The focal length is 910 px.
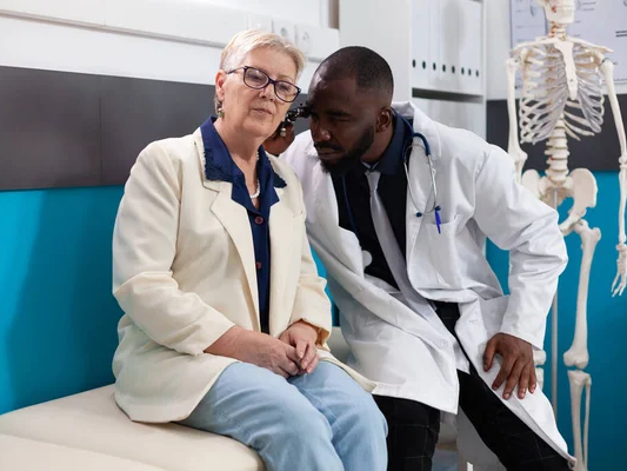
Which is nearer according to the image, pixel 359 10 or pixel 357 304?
pixel 357 304

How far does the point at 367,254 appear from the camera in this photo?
2.34 metres

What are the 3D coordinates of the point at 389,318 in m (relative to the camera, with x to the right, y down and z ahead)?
(0.19, 0.21, 2.27)

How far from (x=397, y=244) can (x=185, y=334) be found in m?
0.74

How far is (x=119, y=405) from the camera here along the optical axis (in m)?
1.91

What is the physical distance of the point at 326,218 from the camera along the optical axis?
90.5 inches

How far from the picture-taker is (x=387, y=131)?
2325 millimetres

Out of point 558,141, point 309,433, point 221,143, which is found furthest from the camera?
point 558,141

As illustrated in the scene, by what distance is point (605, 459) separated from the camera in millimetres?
3655

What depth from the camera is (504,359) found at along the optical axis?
88.9 inches

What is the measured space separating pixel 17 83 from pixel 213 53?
0.76 m

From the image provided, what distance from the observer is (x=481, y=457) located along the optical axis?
2335mm

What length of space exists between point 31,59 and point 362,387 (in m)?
1.05

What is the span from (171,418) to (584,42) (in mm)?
1976

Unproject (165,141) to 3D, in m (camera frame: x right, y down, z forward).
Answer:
(-0.32, -0.20, 1.96)

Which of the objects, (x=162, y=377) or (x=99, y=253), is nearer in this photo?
(x=162, y=377)

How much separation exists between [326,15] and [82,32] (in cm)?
117

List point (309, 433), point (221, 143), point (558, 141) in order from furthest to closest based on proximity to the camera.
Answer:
1. point (558, 141)
2. point (221, 143)
3. point (309, 433)

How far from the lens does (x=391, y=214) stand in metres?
2.34

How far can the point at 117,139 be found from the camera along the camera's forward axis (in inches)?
87.2

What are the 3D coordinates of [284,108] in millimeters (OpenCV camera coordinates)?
(-65, -281, 2031)

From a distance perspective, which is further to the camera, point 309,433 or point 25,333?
point 25,333

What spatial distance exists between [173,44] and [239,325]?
2.98 ft
